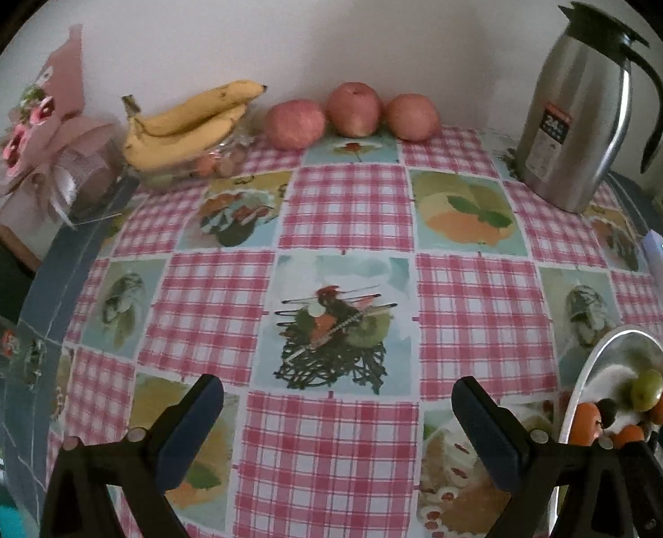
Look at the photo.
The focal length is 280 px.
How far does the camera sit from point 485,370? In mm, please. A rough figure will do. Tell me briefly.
The depth is 174mm.
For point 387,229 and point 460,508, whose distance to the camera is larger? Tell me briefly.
Farther: point 387,229
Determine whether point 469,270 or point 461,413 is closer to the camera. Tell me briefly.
Point 461,413, it seems.
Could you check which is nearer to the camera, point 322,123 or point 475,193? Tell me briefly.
Point 475,193 sits closer.
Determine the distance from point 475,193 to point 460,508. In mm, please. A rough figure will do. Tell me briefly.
The distance is about 301mm.
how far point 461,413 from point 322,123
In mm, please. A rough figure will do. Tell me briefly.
approx 353mm
